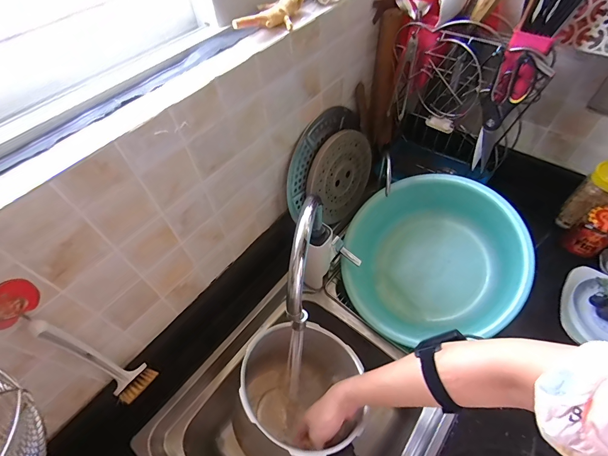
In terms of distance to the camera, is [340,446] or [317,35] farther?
[317,35]

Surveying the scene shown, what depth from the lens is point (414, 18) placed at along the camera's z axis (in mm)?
608

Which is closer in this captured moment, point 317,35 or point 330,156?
point 317,35

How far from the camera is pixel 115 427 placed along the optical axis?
56.2 centimetres

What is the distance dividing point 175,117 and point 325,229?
32.4 cm

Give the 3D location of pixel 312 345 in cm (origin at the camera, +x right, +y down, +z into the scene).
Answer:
(1.6, 22.4, 61.5)

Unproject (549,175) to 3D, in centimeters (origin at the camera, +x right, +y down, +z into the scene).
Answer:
(62.1, -13.1, 81.9)

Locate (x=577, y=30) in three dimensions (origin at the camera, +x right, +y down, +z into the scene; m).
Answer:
(0.434, -0.314, 0.515)

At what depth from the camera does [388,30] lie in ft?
2.151

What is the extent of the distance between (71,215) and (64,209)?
0.012m

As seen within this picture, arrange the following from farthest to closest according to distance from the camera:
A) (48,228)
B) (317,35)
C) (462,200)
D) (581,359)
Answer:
(462,200), (317,35), (48,228), (581,359)

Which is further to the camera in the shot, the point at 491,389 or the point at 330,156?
the point at 330,156

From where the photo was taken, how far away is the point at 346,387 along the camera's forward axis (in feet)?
1.539

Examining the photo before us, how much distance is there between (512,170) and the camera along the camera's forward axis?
2.795ft

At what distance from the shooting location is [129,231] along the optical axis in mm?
429

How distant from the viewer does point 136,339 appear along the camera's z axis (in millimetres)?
541

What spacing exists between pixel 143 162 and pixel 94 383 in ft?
1.278

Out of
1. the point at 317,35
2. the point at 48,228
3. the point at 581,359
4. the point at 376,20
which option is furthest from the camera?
the point at 376,20

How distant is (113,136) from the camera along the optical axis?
0.359 metres

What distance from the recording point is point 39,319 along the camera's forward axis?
14.58 inches

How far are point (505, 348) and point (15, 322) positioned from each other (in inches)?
21.23

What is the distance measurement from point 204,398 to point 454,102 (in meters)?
0.800

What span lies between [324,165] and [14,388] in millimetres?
589
